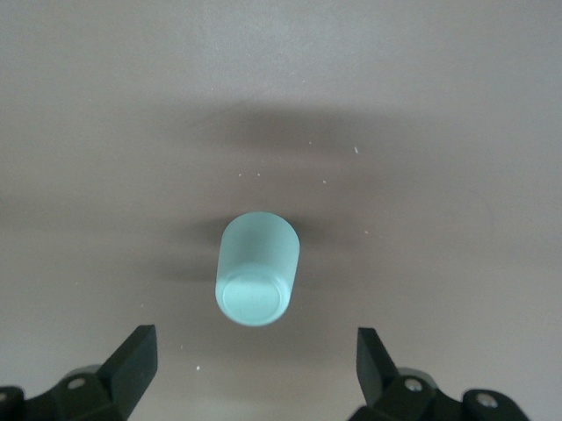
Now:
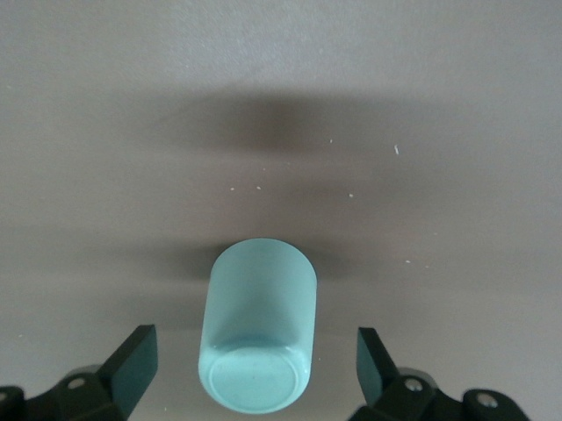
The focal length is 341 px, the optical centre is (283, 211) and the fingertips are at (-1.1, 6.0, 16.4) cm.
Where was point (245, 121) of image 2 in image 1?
[251, 127]
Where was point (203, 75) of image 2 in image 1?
[222, 95]
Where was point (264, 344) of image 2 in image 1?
[260, 273]
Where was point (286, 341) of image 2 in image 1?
[275, 273]
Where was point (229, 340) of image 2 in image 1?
[236, 272]
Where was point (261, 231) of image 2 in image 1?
[260, 207]
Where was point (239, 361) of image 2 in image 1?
[243, 284]
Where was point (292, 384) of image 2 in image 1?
[278, 302]
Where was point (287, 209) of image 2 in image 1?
[279, 191]
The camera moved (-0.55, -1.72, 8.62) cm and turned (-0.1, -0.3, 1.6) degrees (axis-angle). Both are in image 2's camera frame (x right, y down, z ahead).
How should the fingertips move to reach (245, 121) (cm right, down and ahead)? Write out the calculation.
Match in image 1: (251, 127)
Lens distortion: small
Corrected for the turn = (251, 127) rotated by (0.1, 0.3, -1.6) degrees = (250, 127)
Parallax in y = 127 − 121 = 6 px, too small to triangulate
Estimated depth ≈ 19.9 cm
Right of the camera = (x − centre x) × depth / focal length = (245 − 283) × 19.9 / 341 = -2.2 cm
Down from the camera = (y − centre y) × depth / focal length = (121 − 211) × 19.9 / 341 = -5.3 cm
From the fingertips = (right, down, depth) − fingertips = (-2.2, -5.3, 19.9) − (-1.1, 6.0, 16.4) = (-1.1, -11.3, 3.5) cm
Between the fingers? no
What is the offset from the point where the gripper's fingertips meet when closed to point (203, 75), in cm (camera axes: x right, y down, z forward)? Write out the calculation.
Match in image 1: (222, 95)
Lens distortion: small
Corrected for the turn = (222, 95) rotated by (0.1, 0.3, -1.6) degrees = (221, 96)
Parallax in y = 96 − 75 = 21 px
Pixels from centre = 96 − 211 = -115 px
Depth = (focal length × move down − pixels from centre × move ahead) / parallax = (341 × (-1.72) − (-115) × 8.62) / 21 = (-586.52 − (-991.3)) / 21 = 404.78 / 21 = 19.3 cm
Right of the camera = (x − centre x) × depth / focal length = (203 − 283) × 19.3 / 341 = -4.5 cm
Down from the camera = (y − centre y) × depth / focal length = (75 − 211) × 19.3 / 341 = -7.7 cm
From the fingertips = (right, down, depth) − fingertips = (-4.5, -7.7, 19.3) − (-1.1, 6.0, 16.4) = (-3.4, -13.7, 2.9) cm
Between the fingers? no
